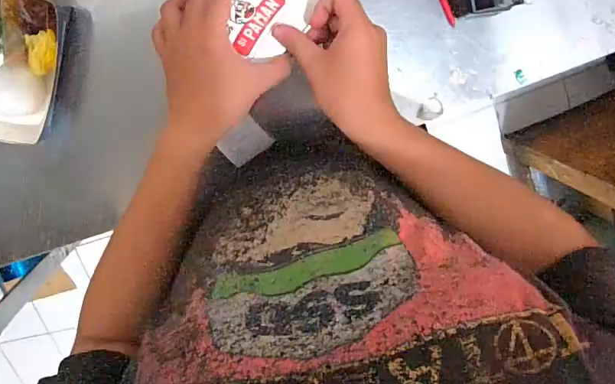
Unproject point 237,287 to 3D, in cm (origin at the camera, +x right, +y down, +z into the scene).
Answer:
(-4.4, 6.0, 29.0)

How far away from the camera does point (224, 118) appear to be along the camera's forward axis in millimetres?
394

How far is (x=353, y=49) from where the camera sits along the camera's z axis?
0.38m

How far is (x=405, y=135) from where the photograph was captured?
1.259ft

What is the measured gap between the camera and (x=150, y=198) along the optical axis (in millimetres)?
396

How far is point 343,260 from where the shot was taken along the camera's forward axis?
289mm

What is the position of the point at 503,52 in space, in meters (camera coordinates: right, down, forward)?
(0.266, -0.182, 0.576)

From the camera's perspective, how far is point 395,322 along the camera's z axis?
235mm

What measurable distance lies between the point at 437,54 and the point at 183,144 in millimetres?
358

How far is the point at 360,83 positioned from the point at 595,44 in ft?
1.49

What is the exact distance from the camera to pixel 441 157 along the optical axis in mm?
380

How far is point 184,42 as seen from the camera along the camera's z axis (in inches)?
15.48

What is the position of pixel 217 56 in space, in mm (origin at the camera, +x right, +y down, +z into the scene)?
(-77, -115, 387)

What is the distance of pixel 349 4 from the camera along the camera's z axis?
0.38 metres
